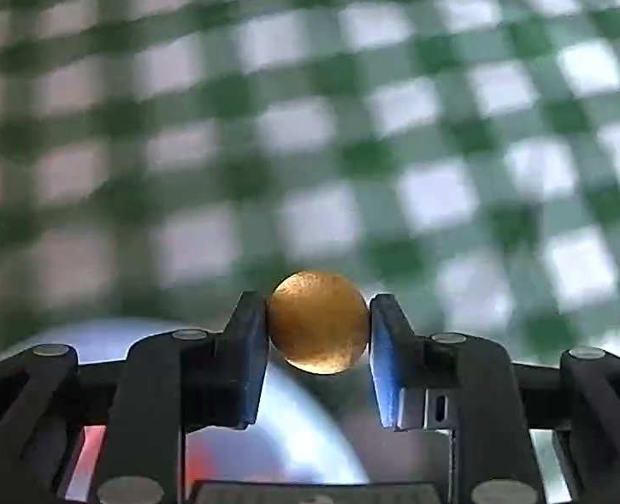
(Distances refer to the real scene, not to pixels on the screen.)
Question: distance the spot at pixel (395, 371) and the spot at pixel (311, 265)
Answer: Roughly 185 millimetres.

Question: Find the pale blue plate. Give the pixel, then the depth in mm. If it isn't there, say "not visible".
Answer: (306, 431), 237 millimetres

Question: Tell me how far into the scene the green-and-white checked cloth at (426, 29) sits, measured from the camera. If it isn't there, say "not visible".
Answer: Close to 350 millimetres.

